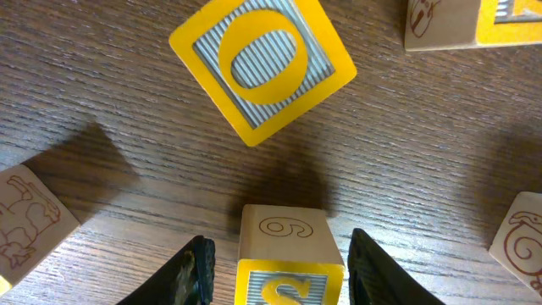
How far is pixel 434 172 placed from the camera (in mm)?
103

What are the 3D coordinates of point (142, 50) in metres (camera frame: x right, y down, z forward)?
(-0.041, -0.032, 0.086)

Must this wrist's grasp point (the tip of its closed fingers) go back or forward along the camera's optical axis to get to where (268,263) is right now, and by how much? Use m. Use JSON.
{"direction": "back", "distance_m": 0.020}

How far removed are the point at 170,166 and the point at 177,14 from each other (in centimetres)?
5.0

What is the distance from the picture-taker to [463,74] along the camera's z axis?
92 millimetres

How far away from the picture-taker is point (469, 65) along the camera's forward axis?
0.09 m

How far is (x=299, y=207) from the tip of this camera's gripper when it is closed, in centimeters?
2.0

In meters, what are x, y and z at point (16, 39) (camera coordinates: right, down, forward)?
(-0.078, -0.035, 0.084)

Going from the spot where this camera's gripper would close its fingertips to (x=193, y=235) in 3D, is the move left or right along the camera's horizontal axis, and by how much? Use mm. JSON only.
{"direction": "left", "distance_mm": 30}

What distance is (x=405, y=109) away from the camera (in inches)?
3.75

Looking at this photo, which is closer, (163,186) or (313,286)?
(313,286)

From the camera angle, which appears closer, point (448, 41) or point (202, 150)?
point (448, 41)

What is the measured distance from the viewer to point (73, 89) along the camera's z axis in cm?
8.9

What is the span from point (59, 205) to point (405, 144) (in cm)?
12.8

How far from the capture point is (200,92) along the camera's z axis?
91 mm

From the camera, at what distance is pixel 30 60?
3.38 inches

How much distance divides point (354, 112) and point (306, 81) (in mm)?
40

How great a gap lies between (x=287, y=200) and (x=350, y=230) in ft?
0.10

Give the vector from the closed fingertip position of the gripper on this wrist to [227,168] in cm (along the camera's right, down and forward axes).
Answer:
(-1.5, -2.8, 0.4)

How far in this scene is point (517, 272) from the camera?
0.10 metres

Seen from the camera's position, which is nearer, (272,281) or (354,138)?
(272,281)

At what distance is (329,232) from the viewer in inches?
3.58

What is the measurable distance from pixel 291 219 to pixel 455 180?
65 millimetres

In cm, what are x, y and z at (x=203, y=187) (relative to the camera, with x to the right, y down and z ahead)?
(-2.5, 1.3, 10.1)

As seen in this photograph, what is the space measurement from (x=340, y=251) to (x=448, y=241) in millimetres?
61
